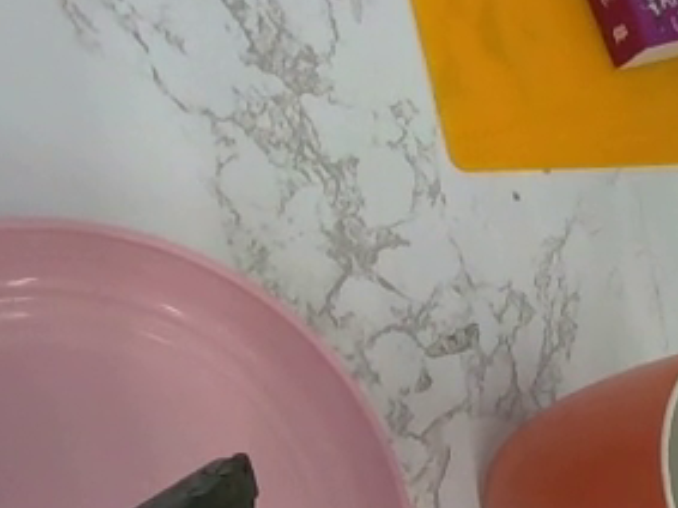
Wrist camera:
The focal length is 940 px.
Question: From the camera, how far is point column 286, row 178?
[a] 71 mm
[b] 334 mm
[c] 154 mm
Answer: b

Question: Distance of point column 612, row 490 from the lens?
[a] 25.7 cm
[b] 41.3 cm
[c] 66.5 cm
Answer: a

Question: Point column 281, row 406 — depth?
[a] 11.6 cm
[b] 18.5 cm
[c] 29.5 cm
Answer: c

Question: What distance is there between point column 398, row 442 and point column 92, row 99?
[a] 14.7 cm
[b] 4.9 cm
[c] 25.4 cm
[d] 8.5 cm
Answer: a

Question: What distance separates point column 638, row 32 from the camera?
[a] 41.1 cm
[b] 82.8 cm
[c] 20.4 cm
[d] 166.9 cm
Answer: a

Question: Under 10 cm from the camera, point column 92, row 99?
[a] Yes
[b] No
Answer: b

